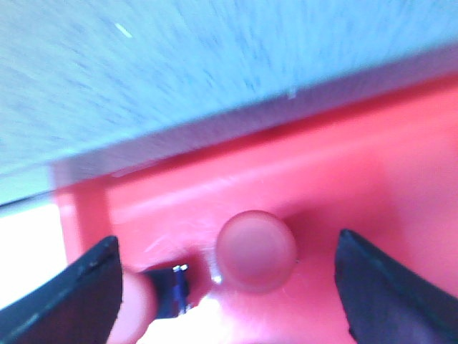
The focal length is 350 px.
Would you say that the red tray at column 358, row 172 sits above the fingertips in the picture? Yes.
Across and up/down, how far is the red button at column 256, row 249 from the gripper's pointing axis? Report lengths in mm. Right 11 mm / down 24 mm.
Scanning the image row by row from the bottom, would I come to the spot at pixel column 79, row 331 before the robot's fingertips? Yes.
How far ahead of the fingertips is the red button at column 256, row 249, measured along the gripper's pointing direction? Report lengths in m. 0.041 m.
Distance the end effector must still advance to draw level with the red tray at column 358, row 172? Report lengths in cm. 12.5 cm.
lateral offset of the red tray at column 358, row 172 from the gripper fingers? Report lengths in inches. Right 3.4 in.
